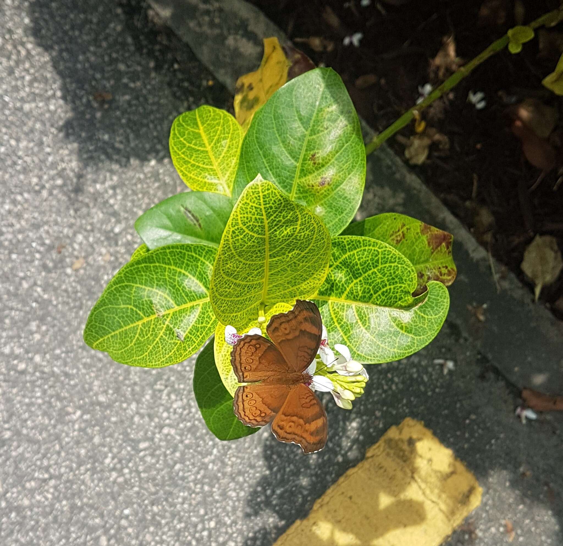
Which one is more in the foreground, the yellowing leaf at [260, 83] or the yellow-green leaf at [267, 255]?
The yellow-green leaf.
Tell me the distance from the viewpoint to the brown butterfly. Give it in cm.
Around 26.9 cm.
Of pixel [364, 15] and the sunlit leaf at [308, 147], which sits deeper in the scene?
Pixel [364, 15].
Camera distance of pixel [328, 204] (cm)?
Around 31.0 cm.
